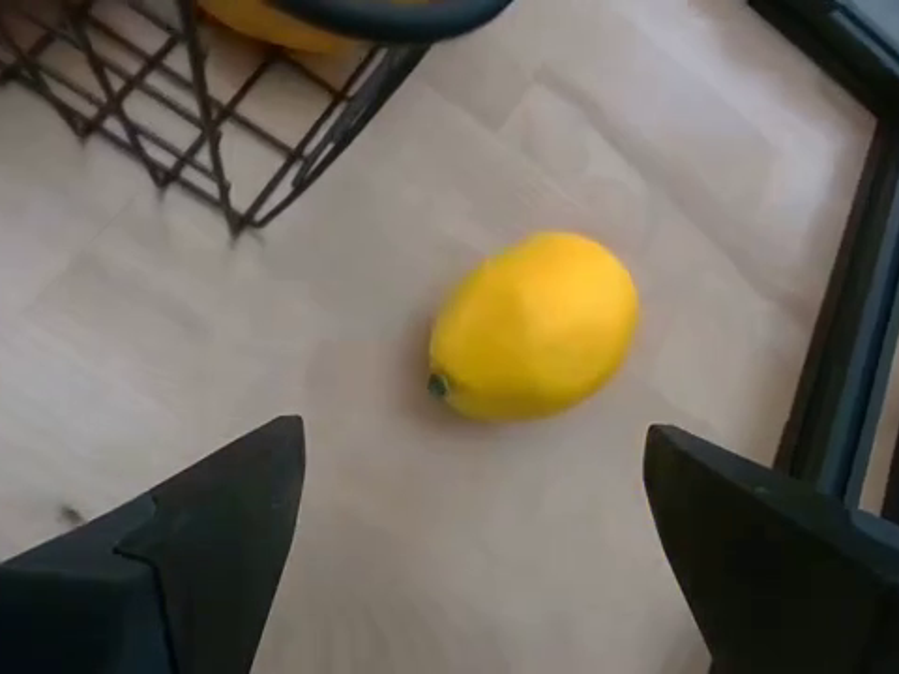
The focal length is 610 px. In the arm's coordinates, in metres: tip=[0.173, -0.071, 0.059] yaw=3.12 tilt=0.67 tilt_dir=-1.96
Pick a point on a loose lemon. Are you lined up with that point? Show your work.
Loose lemon: pixel (534, 326)
Where the gripper would land if lowered straight down: (389, 468)
Error right in the image ~ 0.027 m
Error up in the image ~ 0.033 m
Image right, in the arm's axes = (cos(yaw), sin(yaw)) = (cos(3.12), sin(3.12)) = (-1.000, 0.022)
Image up, in the arm's axes = (-sin(yaw), cos(yaw)) = (-0.022, -1.000)
Move = error right * image right + error up * image up = 0.027 * (-1.000, 0.022) + 0.033 * (-0.022, -1.000) = (-0.028, -0.032) m
New position = tip + move = (0.173, -0.071) + (-0.028, -0.032) = (0.145, -0.103) m
Length of the move = sqrt((-0.028)**2 + (-0.032)**2) = 0.043 m
Lined up (within 0.02 m)? 0.043 >= 0.02, so no
